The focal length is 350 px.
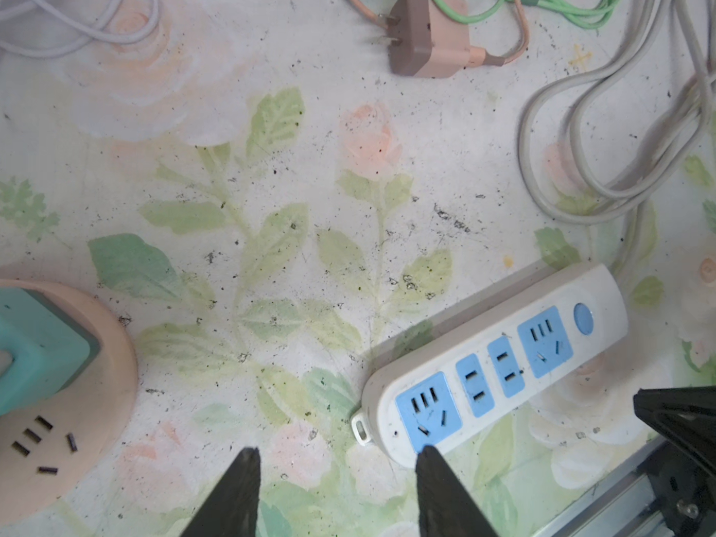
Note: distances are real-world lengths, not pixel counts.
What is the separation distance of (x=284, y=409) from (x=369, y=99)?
19.8cm

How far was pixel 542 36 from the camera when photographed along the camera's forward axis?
0.288 m

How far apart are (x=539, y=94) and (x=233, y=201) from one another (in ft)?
0.805

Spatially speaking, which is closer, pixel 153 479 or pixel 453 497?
pixel 453 497

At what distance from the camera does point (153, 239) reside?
0.193 metres

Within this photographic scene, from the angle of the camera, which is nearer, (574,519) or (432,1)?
(432,1)

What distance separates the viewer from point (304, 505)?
205 millimetres

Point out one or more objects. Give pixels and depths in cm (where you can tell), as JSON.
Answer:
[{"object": "grey cord", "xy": [526, 138]}, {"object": "round pink strip", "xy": [98, 359], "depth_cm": 15.5}]

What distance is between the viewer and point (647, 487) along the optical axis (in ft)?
0.923

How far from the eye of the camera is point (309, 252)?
218 mm

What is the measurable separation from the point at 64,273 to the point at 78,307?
3.7 centimetres

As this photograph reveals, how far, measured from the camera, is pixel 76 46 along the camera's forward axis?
0.188 metres

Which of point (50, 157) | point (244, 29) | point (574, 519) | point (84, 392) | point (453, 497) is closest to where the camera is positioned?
point (453, 497)

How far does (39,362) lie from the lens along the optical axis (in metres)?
0.114

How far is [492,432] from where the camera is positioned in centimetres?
24.5

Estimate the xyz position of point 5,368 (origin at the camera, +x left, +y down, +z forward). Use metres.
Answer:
(0.117, 0.031, 0.108)

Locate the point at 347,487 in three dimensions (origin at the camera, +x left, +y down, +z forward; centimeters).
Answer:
(0.7, 12.7, 21.3)

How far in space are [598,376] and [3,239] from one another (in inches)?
15.58
